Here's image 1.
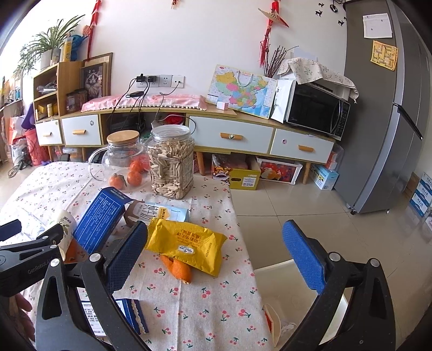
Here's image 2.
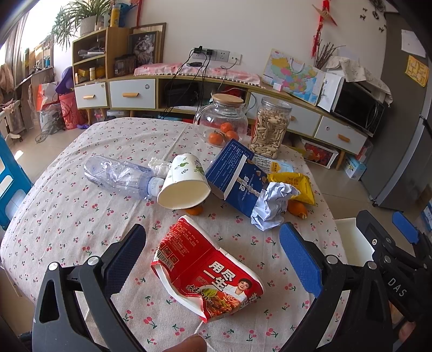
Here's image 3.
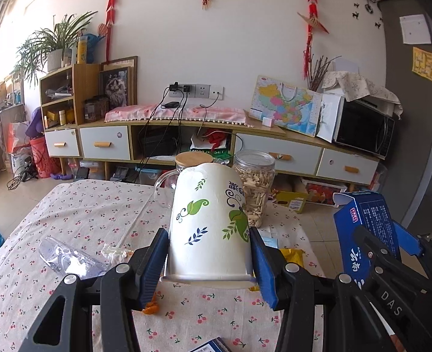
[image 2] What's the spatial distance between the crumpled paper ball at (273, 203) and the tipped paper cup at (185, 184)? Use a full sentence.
Measured in 3D, the distance from the crumpled paper ball at (273, 203) to the tipped paper cup at (185, 184) is 136 mm.
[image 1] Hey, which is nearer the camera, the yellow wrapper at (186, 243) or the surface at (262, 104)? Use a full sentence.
Of the yellow wrapper at (186, 243) and the surface at (262, 104), nearest the camera position is the yellow wrapper at (186, 243).
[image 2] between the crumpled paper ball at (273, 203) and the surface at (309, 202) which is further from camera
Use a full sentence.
Comparing the surface at (309, 202) and the crumpled paper ball at (273, 203), the more distant object is the surface at (309, 202).
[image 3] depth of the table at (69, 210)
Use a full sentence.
The table at (69, 210) lies at roughly 359 mm from the camera.
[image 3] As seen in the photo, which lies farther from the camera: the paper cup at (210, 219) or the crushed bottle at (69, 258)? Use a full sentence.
Of the paper cup at (210, 219) and the crushed bottle at (69, 258), the one sitting further away is the crushed bottle.
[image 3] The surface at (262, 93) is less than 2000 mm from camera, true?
yep
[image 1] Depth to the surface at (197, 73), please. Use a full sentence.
The range from the camera to the surface at (197, 73) is 927 mm.
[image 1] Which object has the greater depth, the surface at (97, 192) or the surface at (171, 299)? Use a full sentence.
For the surface at (97, 192) versus the surface at (171, 299), the deeper object is the surface at (97, 192).
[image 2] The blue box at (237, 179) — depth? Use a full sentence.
The camera is separated from the blue box at (237, 179) by 265 mm.
